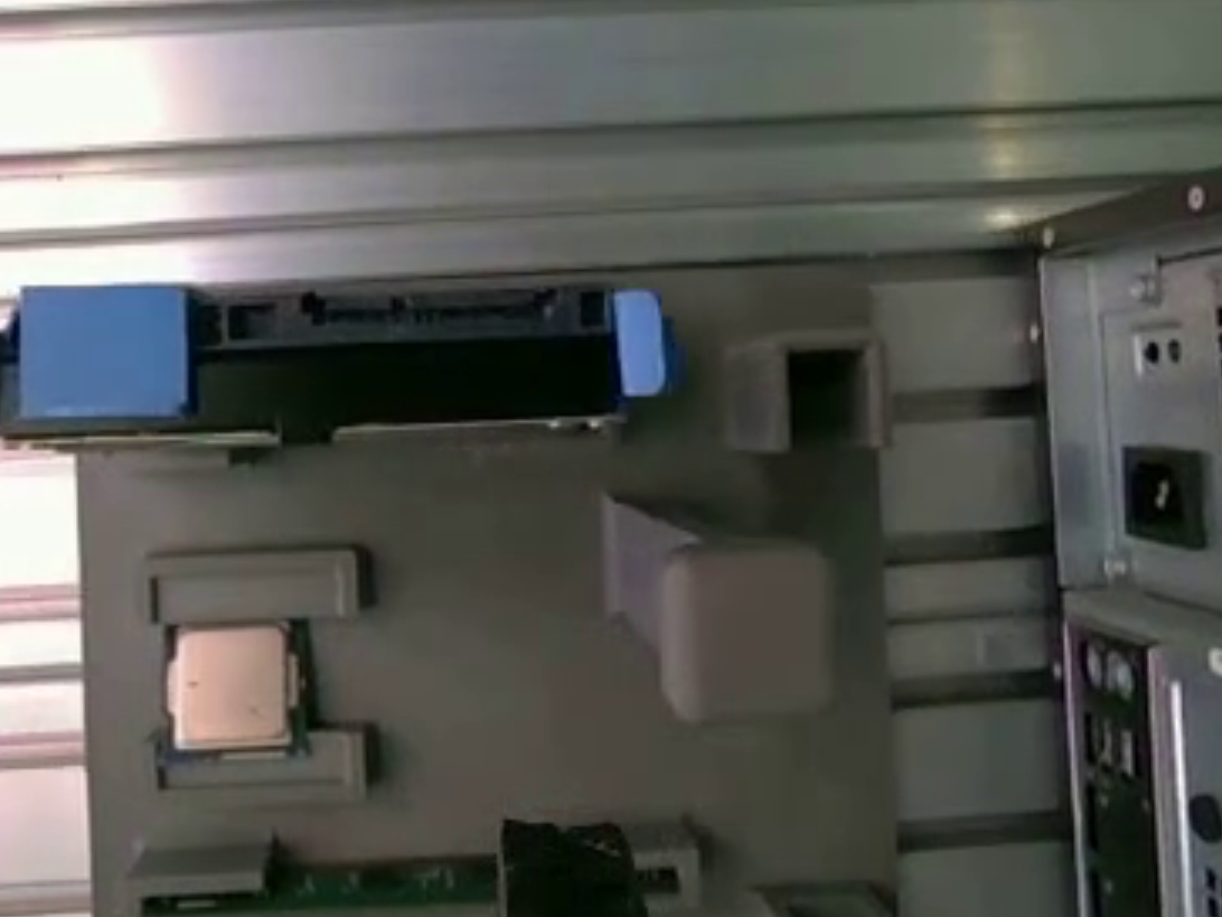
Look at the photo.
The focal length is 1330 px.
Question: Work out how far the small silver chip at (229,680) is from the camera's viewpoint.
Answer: About 346 millimeters.

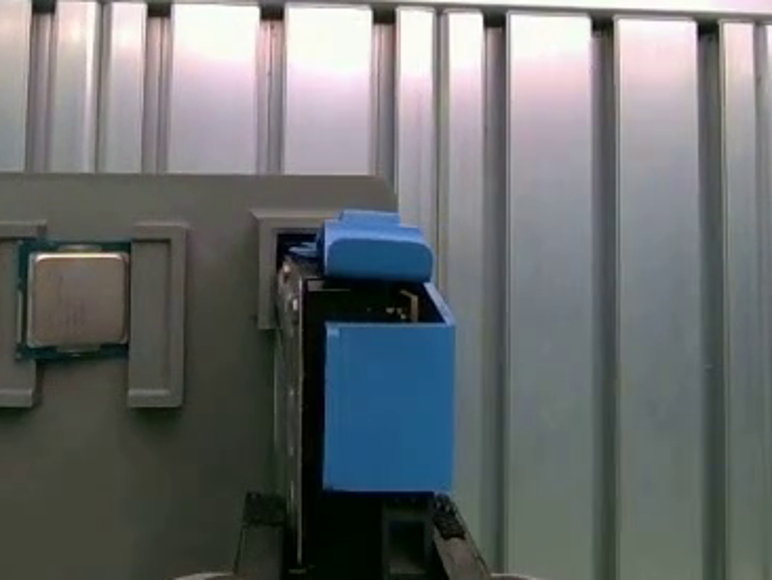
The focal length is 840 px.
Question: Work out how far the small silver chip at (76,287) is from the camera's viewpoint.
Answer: About 267 millimeters.

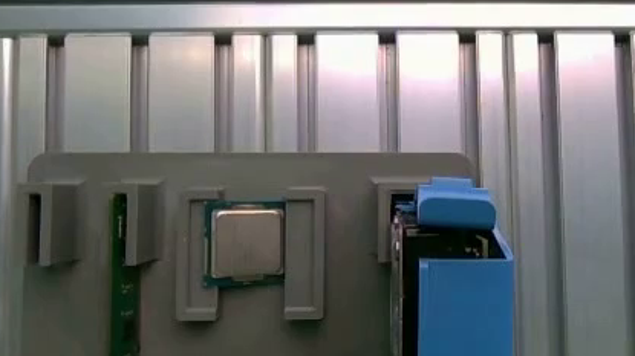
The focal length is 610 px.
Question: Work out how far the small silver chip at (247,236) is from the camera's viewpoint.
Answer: About 269 millimeters.

